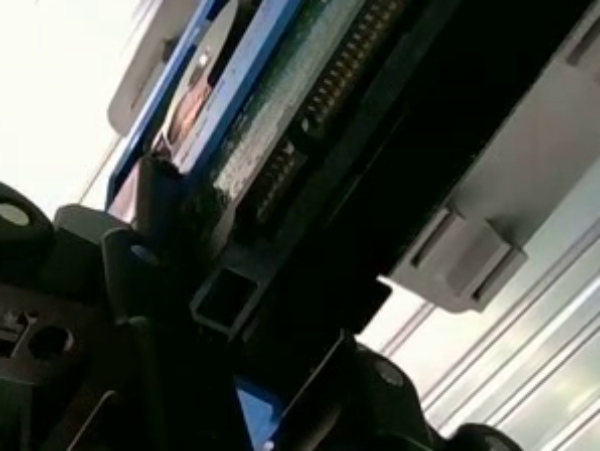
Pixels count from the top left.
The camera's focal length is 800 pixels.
Compute the norm of the vector from the spot at 180,208 to the disk at 325,51.
Options: 4.6cm | 8.1cm
Answer: 4.6cm
What is the Euclidean distance between the spot at 341,182 and the spot at 290,425?
Options: 4.0cm | 2.5cm | 6.5cm
Answer: 4.0cm
closest to cam between the disk at 325,51 and the spot at 470,329?
Options: the disk at 325,51 | the spot at 470,329
Answer: the disk at 325,51
